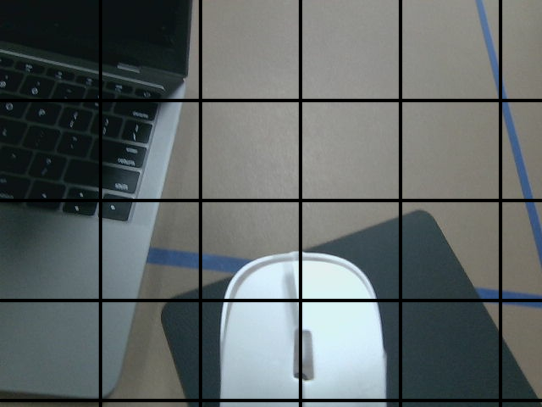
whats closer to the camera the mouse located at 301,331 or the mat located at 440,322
The mouse
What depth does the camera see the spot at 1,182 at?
22 cm
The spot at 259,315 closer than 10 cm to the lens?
No
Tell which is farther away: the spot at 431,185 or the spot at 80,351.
The spot at 431,185
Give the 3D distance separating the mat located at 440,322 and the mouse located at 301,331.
15 cm
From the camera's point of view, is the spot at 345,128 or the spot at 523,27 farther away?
The spot at 523,27
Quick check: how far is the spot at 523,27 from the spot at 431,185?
28 cm
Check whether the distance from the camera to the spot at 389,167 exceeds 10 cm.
Yes
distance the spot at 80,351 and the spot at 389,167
24 cm
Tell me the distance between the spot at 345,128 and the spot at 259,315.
19 cm
